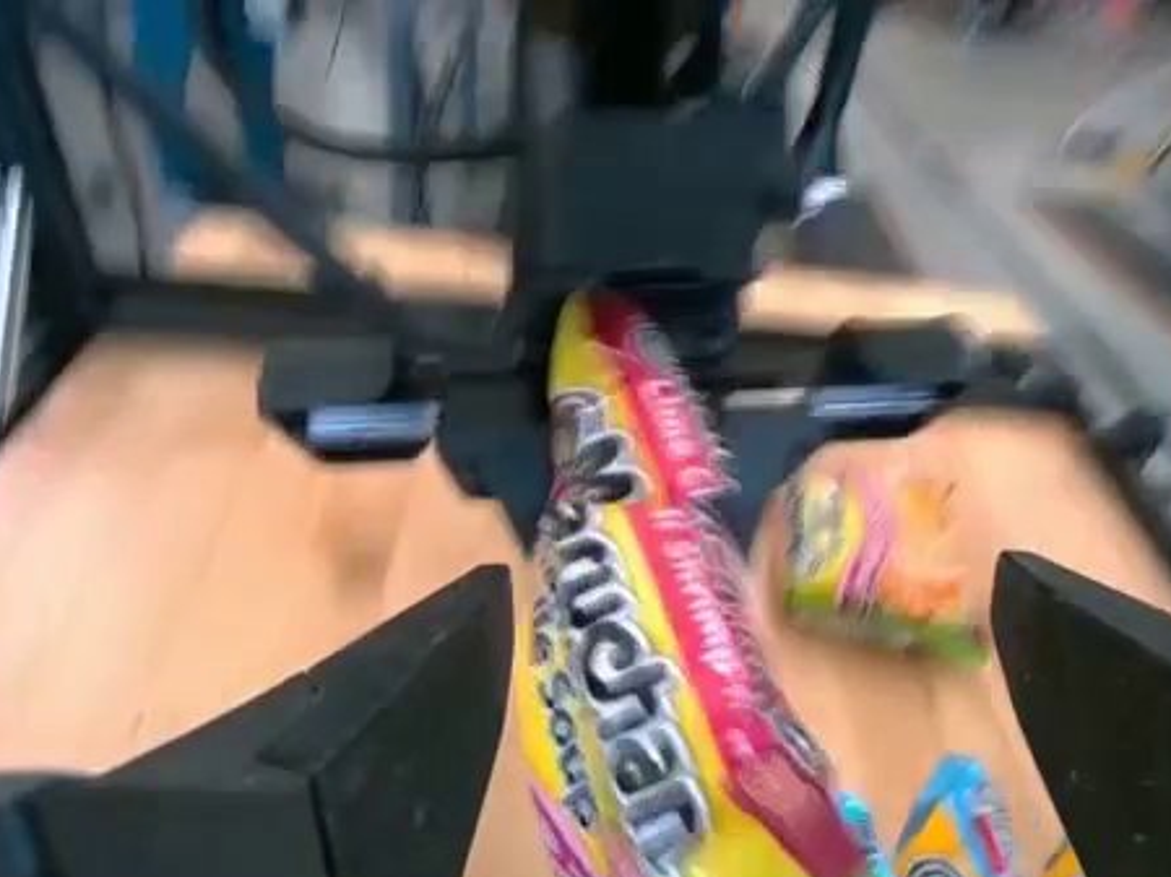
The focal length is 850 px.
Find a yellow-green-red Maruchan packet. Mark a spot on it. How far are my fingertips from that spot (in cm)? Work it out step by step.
Where the fingertips would meet: pixel (737, 607), depth ≈ 10.9 cm
Yellow-green-red Maruchan packet: pixel (875, 560), depth ≈ 46.2 cm
Ahead = object depth − fingertip depth = 46.2 − 10.9 = 35.3 cm
Right of the fingertips ≈ 11.0 cm
Down from the fingertips ≈ 3.5 cm
Total distance = √(ahead² + right² + down²) = √(35.3² + 11.0² + 3.5²) = 37.1 cm
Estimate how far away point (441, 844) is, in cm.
8.3
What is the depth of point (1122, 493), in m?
0.586
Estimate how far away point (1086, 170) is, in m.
3.865
